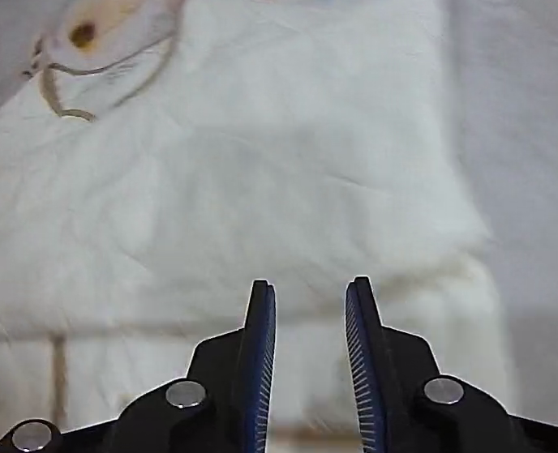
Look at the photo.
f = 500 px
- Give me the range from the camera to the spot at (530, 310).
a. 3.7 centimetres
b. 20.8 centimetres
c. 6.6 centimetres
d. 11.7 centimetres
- b.
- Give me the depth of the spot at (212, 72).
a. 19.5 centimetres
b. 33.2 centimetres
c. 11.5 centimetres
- b.
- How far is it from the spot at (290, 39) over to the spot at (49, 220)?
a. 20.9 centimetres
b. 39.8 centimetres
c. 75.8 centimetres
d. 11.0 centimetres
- a.
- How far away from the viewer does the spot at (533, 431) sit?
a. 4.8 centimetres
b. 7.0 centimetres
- b.
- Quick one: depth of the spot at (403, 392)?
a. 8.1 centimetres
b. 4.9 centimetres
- a.
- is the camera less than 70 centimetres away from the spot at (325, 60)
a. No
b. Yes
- b.
